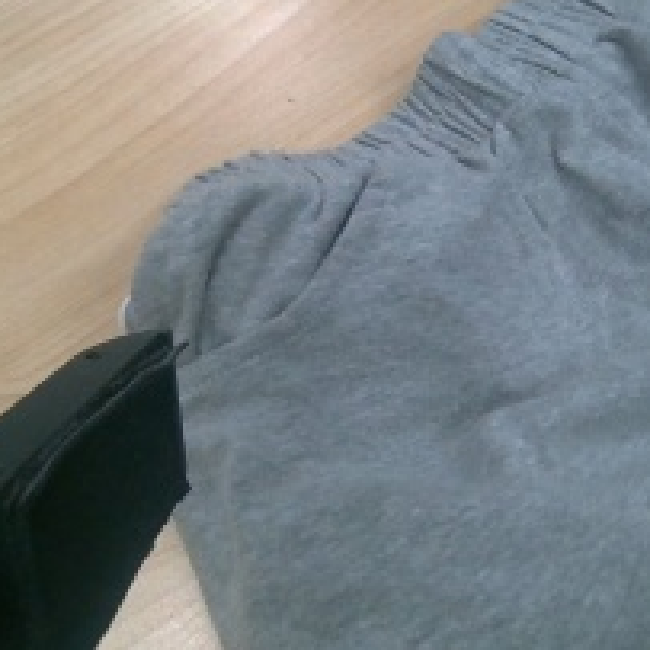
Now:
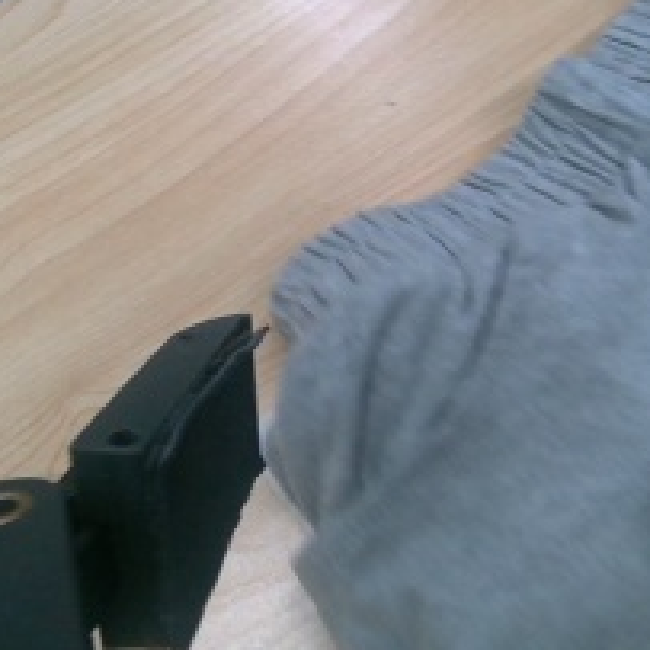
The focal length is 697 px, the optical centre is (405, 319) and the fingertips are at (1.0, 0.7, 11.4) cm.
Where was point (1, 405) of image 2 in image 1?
out of view
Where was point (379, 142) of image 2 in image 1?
[279, 136]
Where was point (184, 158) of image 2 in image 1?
[85, 152]
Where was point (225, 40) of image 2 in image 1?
[126, 36]
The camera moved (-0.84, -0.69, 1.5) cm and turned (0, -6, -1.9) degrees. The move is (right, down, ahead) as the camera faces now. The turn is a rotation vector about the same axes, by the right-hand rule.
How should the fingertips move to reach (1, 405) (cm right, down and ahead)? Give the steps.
Match in image 1: out of view, so can't triangulate
Estimated depth ~ 20.1 cm
Right of the camera ~ -11.8 cm
Down from the camera ~ 2.5 cm
From the fingertips = (right, down, depth) - fingertips = (-11.8, 2.5, 20.1) - (1.0, 0.7, 11.4) = (-12.8, 1.8, 8.7) cm
Is that point where the fingertips would close? no
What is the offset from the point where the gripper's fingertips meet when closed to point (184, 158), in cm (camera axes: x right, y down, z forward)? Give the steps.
Match in image 1: (85, 152)
Lens distortion: small
With the camera's turn undone = (85, 152) rotated by (0, 6, 1.9) degrees = (175, 150)
Shift in x = 175 - 184 = -9 px, too small to triangulate
Estimated depth ~ 24.1 cm
Right of the camera = (x - centre x) * depth / focal length = (184 - 405) * 24.1 / 697 = -7.6 cm
Down from the camera = (y - centre y) * depth / focal length = (158 - 319) * 24.1 / 697 = -5.6 cm
From the fingertips = (right, down, depth) - fingertips = (-7.6, -5.6, 24.1) - (1.0, 0.7, 11.4) = (-8.6, -6.3, 12.7) cm
Is that point where the fingertips would close? no
